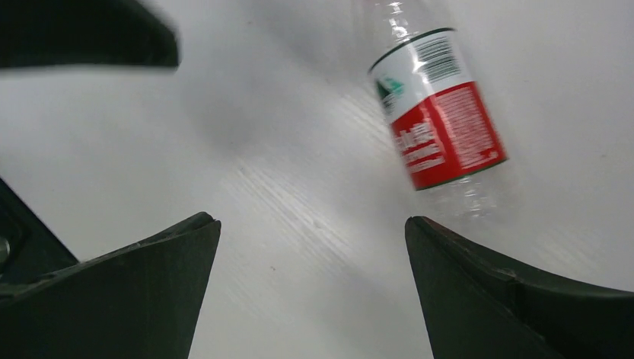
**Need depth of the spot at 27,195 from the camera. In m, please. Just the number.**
0.359

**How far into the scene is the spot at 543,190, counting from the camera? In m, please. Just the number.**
0.246

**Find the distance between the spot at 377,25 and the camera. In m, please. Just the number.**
0.269

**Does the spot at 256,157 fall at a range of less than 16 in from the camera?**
yes

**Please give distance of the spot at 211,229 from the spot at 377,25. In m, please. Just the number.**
0.217

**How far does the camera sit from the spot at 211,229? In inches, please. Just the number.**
5.5

